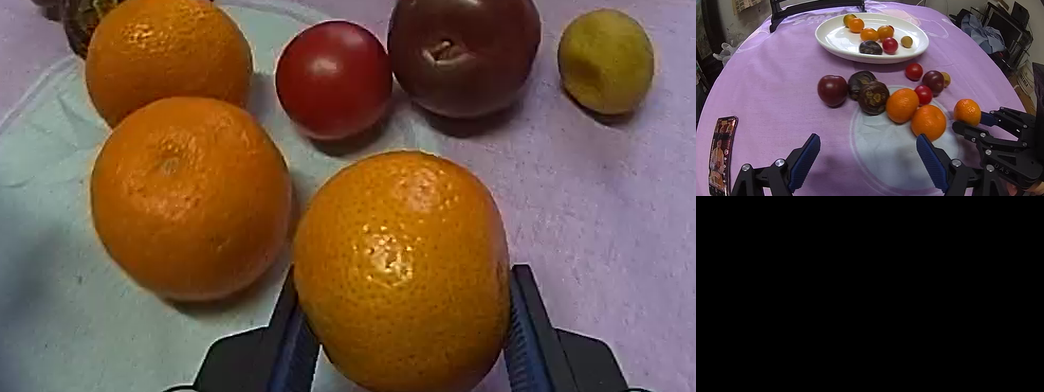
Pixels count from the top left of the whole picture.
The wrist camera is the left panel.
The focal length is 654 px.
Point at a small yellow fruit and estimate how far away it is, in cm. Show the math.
Pixel: (605, 62)
Edge pixels: (606, 9), (606, 120)
Size in pixels = 120 - 9 = 111 px
Physical size: about 2.9 cm
Distance from the camera = focal length * physical size / size in pixels = 654 * 2.9 / 111 = 17.1 cm
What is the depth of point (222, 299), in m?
0.144
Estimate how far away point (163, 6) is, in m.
0.152
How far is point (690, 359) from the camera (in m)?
0.126
